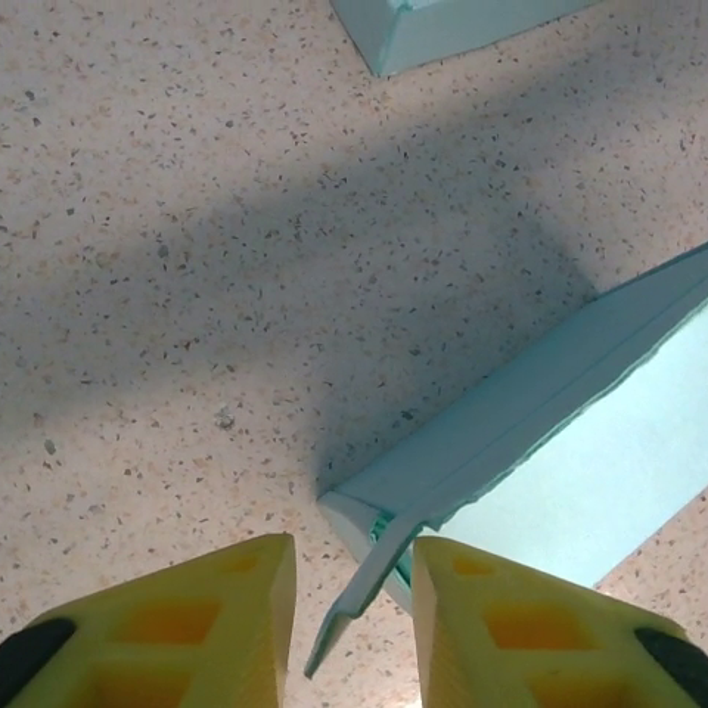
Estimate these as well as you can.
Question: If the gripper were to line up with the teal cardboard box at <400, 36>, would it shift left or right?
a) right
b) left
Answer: a)

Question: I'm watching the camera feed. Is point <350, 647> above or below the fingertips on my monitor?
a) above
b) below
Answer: b)

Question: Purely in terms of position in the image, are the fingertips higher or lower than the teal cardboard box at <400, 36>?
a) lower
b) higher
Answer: a)

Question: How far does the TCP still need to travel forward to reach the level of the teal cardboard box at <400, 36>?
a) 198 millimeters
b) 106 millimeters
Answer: a)

